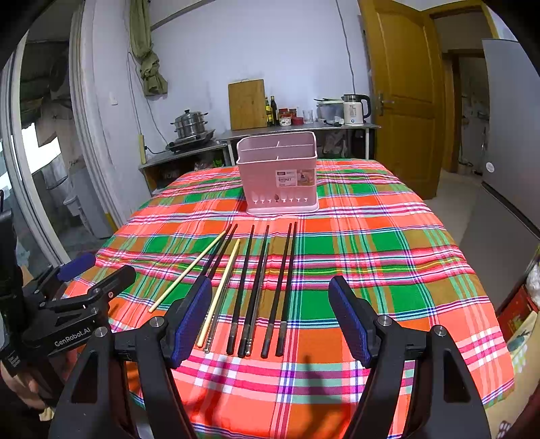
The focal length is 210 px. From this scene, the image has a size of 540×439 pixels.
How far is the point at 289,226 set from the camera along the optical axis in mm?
363

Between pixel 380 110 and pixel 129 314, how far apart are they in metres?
1.787

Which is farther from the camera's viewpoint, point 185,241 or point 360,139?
point 360,139

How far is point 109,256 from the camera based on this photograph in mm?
359

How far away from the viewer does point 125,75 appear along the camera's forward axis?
0.992 meters

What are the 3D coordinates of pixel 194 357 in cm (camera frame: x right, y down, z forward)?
(-8.0, 14.3, 18.3)

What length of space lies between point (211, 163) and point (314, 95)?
107.4 cm

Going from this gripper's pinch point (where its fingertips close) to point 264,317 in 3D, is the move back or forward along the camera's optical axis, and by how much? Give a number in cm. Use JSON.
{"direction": "forward", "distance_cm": 9.2}

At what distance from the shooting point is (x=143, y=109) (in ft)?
4.297

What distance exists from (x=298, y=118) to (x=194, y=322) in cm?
175.3

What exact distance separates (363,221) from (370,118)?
1.468m

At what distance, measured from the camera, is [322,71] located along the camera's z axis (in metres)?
1.397

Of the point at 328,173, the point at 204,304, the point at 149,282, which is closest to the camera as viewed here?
the point at 204,304

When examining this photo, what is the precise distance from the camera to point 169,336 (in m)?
0.068

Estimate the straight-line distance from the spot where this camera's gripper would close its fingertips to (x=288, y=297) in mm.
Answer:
124

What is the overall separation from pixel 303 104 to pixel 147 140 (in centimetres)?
137.5

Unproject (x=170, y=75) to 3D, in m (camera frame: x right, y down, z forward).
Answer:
(-0.898, -1.391, 1.374)

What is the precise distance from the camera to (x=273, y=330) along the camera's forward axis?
20.5cm

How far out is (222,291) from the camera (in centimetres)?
26.2

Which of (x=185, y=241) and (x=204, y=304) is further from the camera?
(x=185, y=241)

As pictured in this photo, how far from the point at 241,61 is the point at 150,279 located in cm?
185.6

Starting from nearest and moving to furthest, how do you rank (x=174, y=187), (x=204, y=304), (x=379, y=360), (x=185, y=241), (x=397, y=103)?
(x=379, y=360)
(x=204, y=304)
(x=185, y=241)
(x=174, y=187)
(x=397, y=103)

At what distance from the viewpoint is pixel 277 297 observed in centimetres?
24.4

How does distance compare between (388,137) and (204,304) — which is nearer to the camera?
(204,304)

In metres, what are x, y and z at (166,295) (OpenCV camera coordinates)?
(-0.147, 0.100, 0.263)

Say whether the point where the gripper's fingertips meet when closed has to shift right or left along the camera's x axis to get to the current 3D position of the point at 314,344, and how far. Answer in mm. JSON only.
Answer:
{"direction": "right", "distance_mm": 45}

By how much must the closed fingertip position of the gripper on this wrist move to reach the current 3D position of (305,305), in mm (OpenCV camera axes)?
(42, 55, 97)
